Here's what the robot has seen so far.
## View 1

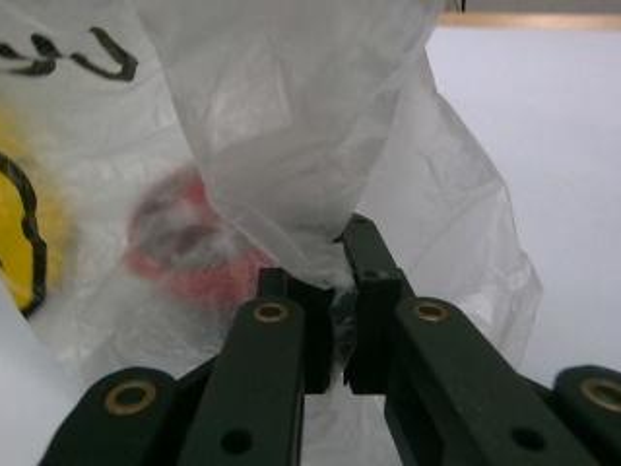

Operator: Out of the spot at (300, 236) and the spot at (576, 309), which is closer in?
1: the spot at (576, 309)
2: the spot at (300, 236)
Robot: 2
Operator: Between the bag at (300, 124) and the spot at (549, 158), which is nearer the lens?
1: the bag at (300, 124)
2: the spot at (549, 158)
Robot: 1
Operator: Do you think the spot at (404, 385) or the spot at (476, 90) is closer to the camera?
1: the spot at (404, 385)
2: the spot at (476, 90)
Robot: 1
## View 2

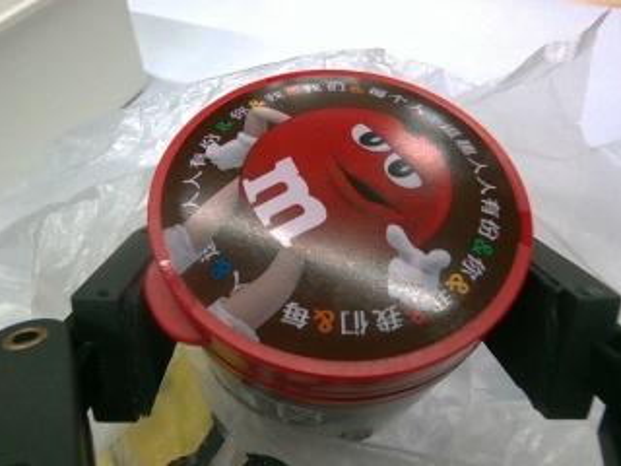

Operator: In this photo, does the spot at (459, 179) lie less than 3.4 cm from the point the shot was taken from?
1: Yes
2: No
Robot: 2
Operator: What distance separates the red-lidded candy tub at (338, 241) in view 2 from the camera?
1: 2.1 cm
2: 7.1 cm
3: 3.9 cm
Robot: 2
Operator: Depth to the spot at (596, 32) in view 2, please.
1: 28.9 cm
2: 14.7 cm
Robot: 1
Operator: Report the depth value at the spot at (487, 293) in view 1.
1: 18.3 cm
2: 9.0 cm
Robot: 1
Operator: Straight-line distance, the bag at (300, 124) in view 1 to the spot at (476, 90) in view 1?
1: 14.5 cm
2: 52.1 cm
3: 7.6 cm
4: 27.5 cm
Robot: 4
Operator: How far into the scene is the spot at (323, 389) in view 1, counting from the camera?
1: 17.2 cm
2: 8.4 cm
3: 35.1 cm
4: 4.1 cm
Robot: 2
